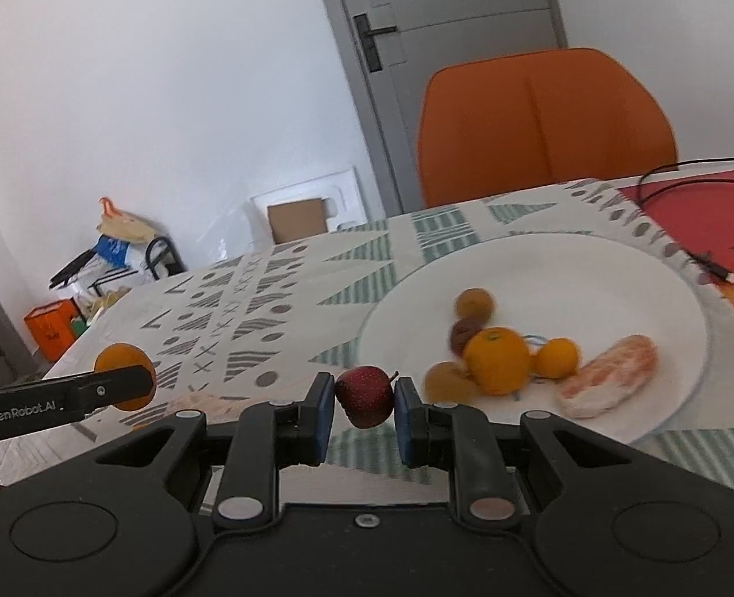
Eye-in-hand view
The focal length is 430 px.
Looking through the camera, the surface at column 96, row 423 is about 0.309 metres away.
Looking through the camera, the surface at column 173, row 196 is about 1.758 metres away.
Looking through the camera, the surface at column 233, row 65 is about 1.467 metres away.
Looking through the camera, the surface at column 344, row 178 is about 1.666 metres away.
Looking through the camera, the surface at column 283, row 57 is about 1.447 metres away.
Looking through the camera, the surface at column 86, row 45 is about 1.389 metres away.
